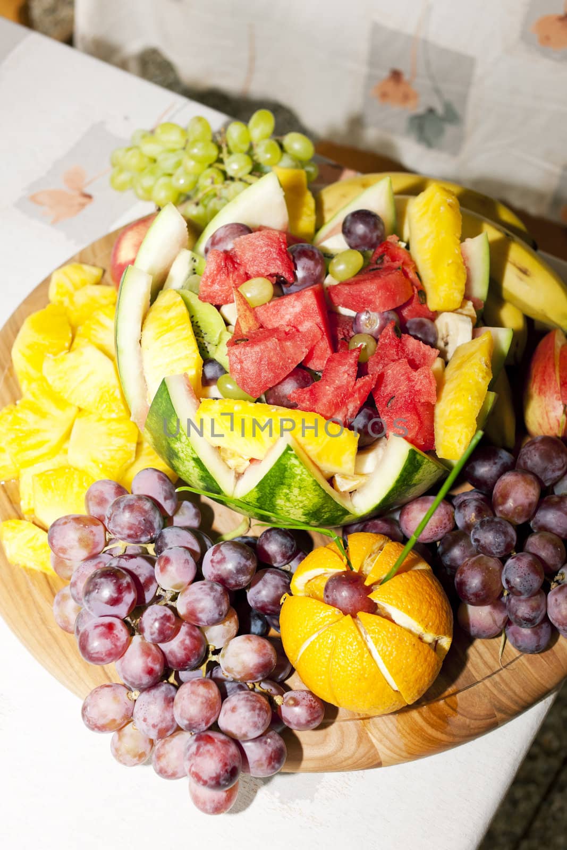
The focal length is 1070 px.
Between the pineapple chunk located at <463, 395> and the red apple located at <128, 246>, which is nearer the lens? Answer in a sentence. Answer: Comparing the red apple located at <128, 246> and the pineapple chunk located at <463, 395>, the smaller distance from the camera belongs to the pineapple chunk.
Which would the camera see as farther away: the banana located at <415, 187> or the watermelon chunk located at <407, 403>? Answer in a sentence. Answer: Ranking the banana located at <415, 187> and the watermelon chunk located at <407, 403> by depth, the farther comes out as the banana.
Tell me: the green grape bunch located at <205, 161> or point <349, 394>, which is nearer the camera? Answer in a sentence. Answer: Between the green grape bunch located at <205, 161> and point <349, 394>, the one more in the foreground is point <349, 394>.
